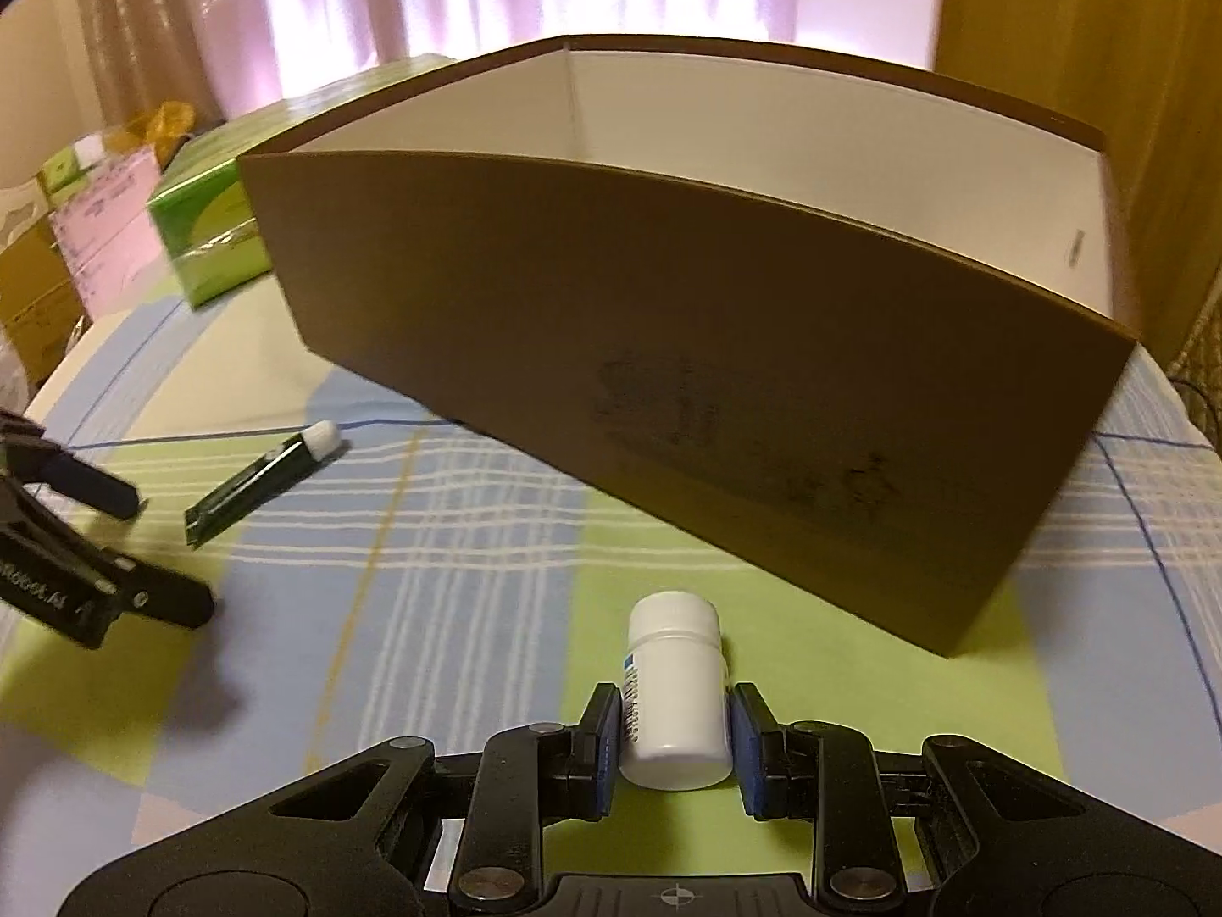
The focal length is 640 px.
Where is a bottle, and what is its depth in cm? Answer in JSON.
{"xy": [675, 692], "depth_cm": 13.1}
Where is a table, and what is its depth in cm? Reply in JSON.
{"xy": [474, 538], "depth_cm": 21.6}
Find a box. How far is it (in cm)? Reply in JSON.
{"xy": [695, 345], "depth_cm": 15.0}
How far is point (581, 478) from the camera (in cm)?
22.6
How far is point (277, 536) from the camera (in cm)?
21.9
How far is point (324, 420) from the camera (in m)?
0.240
